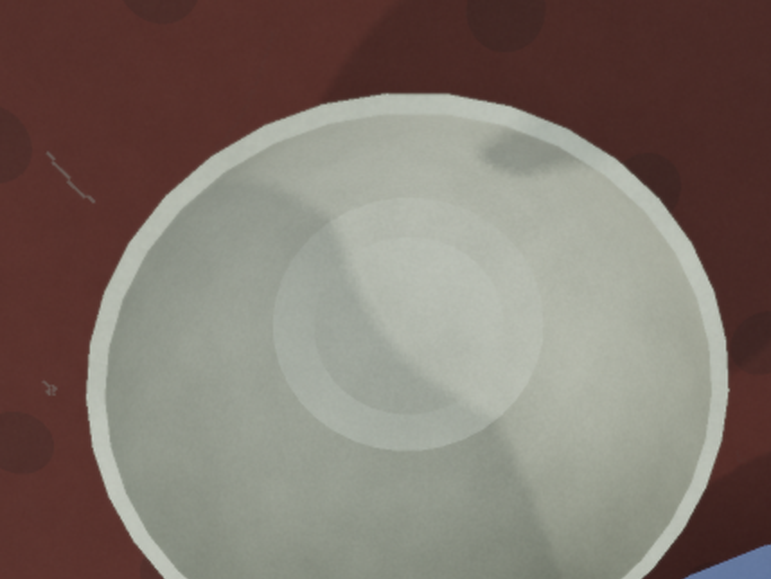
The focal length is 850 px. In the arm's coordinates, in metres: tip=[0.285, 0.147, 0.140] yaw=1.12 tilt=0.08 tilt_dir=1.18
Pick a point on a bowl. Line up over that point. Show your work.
Bowl: at (407, 380)
Going straight down, the gripper lands at: (418, 369)
Offset right in the image ≈ -0.002 m
Offset up in the image ≈ -0.002 m
Image right, in the arm's axes = (cos(yaw), sin(yaw)) = (cos(1.12), sin(1.12)) = (0.436, 0.900)
Image up, in the arm's axes = (-sin(yaw), cos(yaw)) = (-0.900, 0.436)
Move = offset right × image right + offset up × image up = -0.002 × (0.436, 0.900) + (-0.002) × (-0.900, 0.436) = (0.001, -0.003) m
New position = tip + move = (0.285, 0.147) + (0.001, -0.003) = (0.286, 0.144) m
Length of the move = √(0.001² + (-0.003)²) = 0.003 m
Lined up before the move (within 0.02 m)? 0.003 < 0.02, so yes
